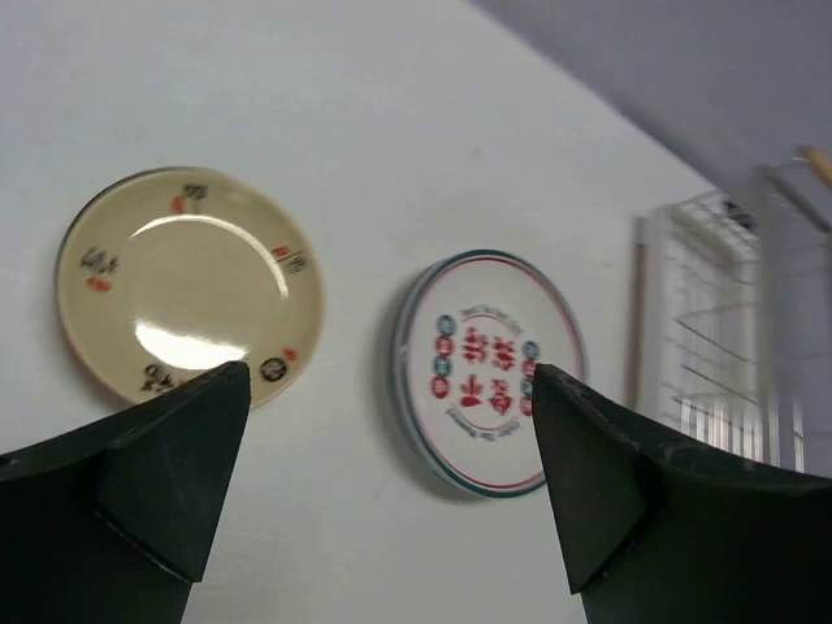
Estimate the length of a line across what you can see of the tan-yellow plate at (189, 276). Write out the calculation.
True size ≈ 15.2 cm
Opposite edges: (57, 282), (321, 288)
Size in the image = √((321 − 57)² + (288 − 282)²) = 264 px
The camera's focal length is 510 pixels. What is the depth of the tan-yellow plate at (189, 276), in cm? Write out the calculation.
Distance from the camera = focal length × true size ÷ size in the image = 510 × 15.2 ÷ 264 = 29.4 cm
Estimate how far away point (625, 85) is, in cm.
62.4
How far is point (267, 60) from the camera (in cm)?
39.0
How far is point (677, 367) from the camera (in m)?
0.604
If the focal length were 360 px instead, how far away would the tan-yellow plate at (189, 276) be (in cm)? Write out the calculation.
Distance from the camera = focal length × true size ÷ size in the image = 360 × 15.2 ÷ 264 = 20.7 cm
